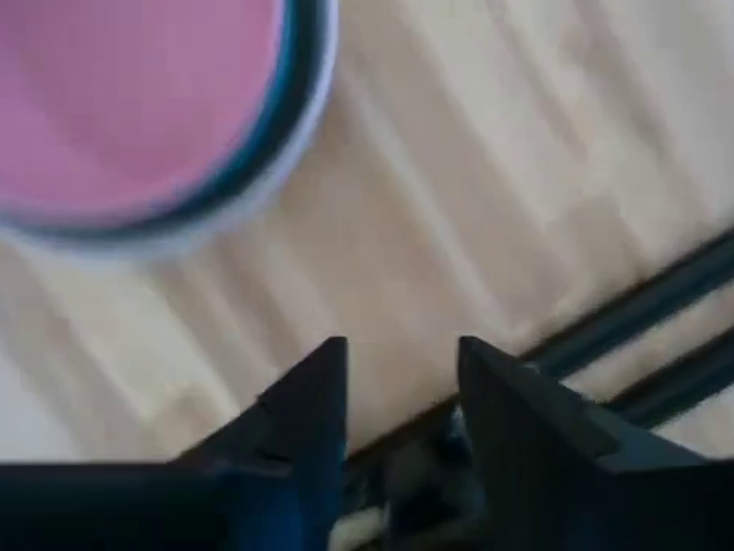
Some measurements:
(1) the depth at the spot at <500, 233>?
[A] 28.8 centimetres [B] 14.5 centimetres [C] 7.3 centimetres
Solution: [A] 28.8 centimetres
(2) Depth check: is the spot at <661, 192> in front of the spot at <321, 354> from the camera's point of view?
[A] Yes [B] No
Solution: [B] No
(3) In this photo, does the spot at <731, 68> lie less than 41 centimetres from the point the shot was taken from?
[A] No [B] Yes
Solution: [B] Yes
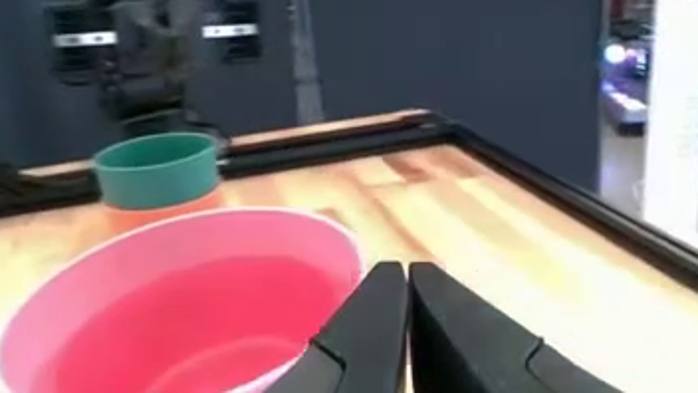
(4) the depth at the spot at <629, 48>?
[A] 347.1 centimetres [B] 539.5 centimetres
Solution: [A] 347.1 centimetres
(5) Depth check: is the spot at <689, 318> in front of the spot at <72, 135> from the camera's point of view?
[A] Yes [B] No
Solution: [A] Yes
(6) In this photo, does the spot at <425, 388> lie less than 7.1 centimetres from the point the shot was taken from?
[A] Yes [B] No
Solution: [B] No
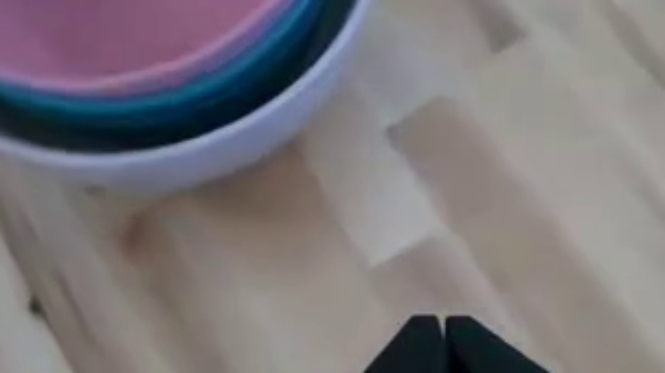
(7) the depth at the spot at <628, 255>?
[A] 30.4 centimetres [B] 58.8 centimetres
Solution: [A] 30.4 centimetres
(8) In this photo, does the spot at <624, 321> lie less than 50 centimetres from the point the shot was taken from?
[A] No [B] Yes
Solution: [B] Yes
